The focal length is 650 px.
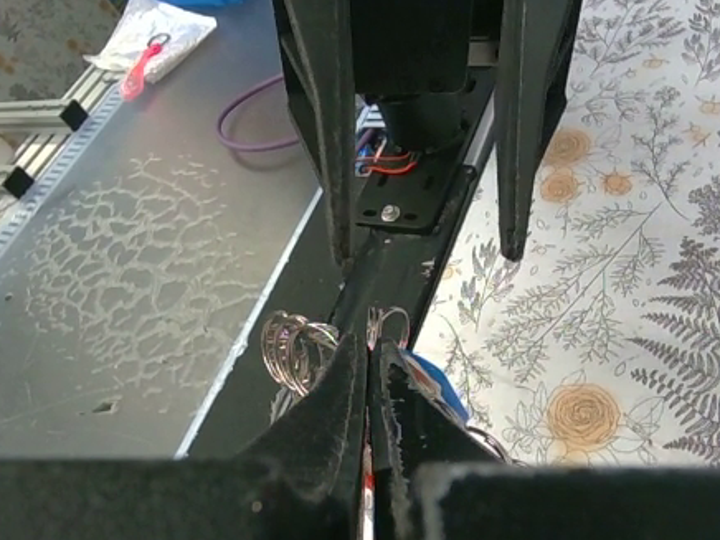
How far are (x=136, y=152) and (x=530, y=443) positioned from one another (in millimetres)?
517

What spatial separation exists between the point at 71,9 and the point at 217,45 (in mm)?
1787

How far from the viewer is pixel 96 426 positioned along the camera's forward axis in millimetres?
480

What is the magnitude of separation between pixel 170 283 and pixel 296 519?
1.726ft

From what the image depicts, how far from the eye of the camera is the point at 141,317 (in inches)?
21.00

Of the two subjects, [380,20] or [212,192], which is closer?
[380,20]

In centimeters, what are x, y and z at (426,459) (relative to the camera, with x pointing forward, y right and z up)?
(7.9, 0.8, -2.3)

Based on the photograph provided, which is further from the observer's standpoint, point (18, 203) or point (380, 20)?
point (18, 203)

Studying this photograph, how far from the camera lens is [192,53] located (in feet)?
2.552

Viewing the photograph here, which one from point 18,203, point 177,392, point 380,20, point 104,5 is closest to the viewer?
point 380,20

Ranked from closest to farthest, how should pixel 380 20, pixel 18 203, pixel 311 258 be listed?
pixel 380 20
pixel 311 258
pixel 18 203

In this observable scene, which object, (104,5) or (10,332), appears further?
(104,5)

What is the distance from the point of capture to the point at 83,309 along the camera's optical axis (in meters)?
0.567

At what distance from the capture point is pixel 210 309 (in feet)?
1.673

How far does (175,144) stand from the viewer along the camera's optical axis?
0.671 m

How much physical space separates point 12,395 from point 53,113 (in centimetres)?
37.7

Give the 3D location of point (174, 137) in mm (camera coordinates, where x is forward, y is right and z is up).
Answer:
(679, -194, 138)

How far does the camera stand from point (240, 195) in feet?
1.911

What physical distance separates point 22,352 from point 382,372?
1.760 feet

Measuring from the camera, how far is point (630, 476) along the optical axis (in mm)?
34

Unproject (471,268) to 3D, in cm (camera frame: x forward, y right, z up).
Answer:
(44.8, 7.7, 0.1)

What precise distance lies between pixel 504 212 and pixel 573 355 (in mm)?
245

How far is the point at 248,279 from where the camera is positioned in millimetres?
514
